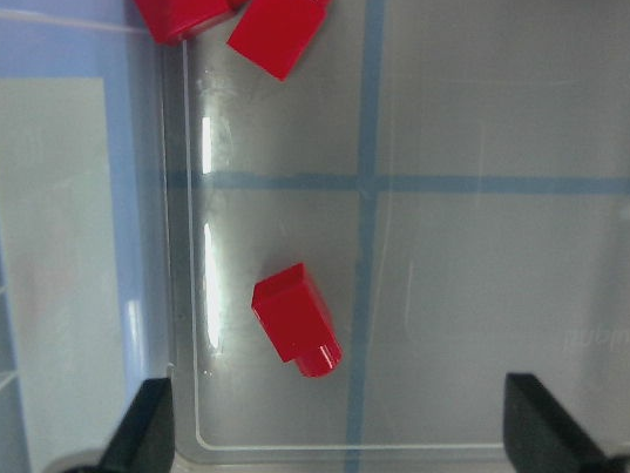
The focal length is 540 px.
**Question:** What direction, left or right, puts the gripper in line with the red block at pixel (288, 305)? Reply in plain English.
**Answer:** I'd say left.

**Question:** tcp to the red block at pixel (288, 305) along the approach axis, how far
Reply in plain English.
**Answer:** 12.1 centimeters ahead.

